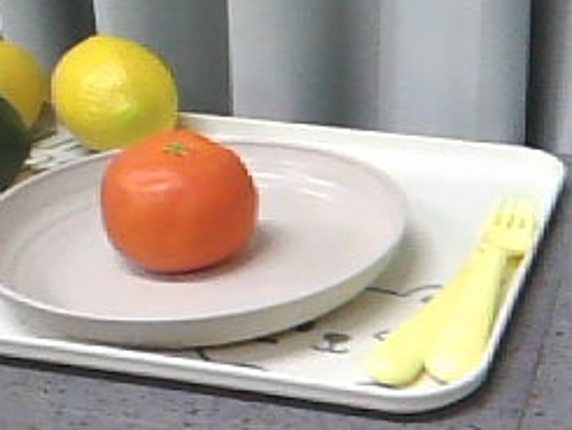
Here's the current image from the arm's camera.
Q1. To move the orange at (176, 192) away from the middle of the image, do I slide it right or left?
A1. left

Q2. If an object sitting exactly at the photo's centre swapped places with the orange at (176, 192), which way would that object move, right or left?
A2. left

